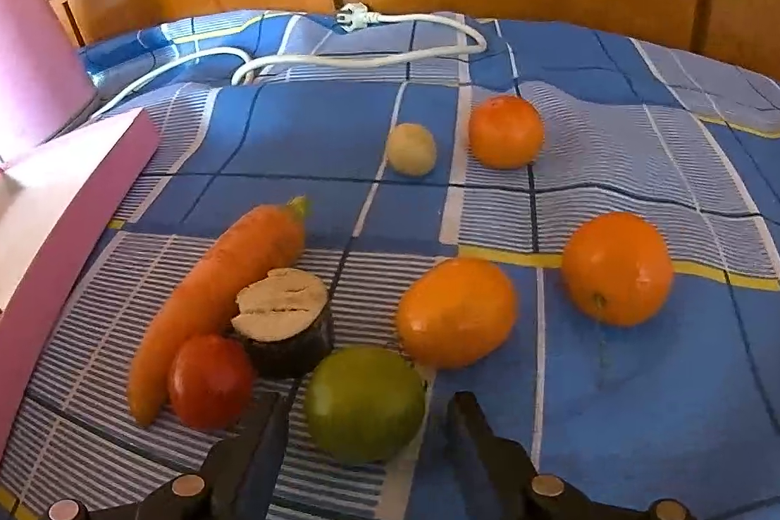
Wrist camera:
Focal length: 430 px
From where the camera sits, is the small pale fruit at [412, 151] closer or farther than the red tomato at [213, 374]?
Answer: Farther.
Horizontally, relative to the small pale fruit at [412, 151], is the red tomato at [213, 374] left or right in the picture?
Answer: Left.
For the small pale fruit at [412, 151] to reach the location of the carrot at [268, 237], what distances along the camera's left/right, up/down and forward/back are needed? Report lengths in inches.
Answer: 2.3 in to the left / 1.9 in down / 1.7 in back.
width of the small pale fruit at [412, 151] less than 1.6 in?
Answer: Yep.
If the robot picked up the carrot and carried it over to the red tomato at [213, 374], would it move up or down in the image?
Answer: Down.
